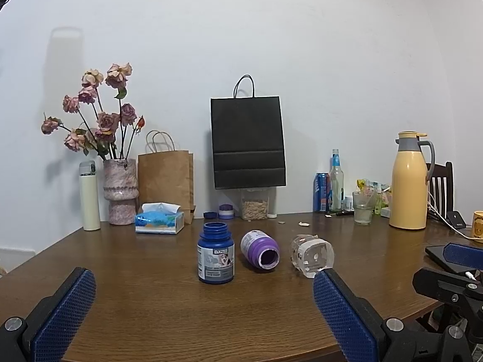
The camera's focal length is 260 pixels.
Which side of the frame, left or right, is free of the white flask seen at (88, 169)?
right

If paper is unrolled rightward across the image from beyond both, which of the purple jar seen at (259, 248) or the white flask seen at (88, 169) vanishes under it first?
the white flask

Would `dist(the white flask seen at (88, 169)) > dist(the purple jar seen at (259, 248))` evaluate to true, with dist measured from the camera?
yes

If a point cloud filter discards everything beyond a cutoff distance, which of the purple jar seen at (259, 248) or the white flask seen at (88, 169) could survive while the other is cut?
the purple jar

